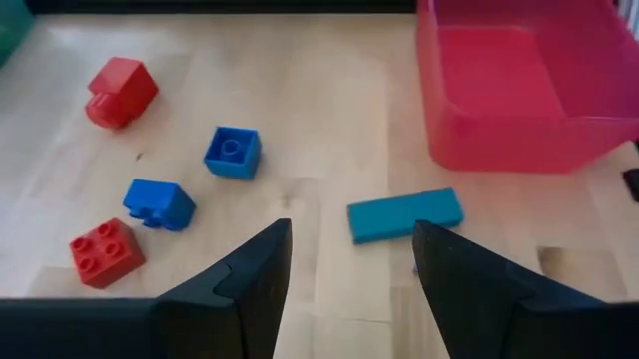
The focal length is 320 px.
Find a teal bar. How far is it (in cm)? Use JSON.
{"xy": [405, 215], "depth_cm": 20.8}
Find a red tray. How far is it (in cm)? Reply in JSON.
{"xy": [519, 81], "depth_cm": 27.9}
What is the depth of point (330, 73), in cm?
29.8
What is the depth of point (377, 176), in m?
0.24
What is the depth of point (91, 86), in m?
0.26
